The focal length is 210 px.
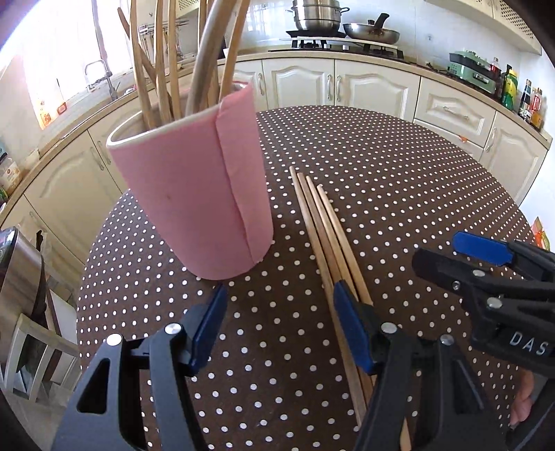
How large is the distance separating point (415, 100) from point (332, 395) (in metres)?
1.048

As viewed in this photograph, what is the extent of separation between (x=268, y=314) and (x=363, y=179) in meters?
0.158

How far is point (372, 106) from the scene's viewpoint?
0.805 metres

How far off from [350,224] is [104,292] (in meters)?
0.228

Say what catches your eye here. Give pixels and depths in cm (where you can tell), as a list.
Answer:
- pink cup [194, 207]: 9.6 cm
- white chair [43, 370]
- stove [340, 31]

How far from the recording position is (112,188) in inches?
30.90

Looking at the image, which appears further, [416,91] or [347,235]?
[416,91]

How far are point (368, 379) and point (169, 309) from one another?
139 millimetres

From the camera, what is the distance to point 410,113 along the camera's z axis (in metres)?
0.719

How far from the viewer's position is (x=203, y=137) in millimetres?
73

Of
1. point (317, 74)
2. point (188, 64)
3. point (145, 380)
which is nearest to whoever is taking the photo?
point (145, 380)

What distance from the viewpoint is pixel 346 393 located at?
9.1 cm

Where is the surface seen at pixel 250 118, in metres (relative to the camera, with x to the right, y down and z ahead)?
(-0.013, -0.053, 0.088)

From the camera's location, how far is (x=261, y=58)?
845 mm

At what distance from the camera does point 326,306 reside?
128mm

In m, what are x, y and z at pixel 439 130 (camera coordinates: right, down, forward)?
(0.736, -0.467, 0.692)

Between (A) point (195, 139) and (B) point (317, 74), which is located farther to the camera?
(B) point (317, 74)

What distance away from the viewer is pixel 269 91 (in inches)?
39.15
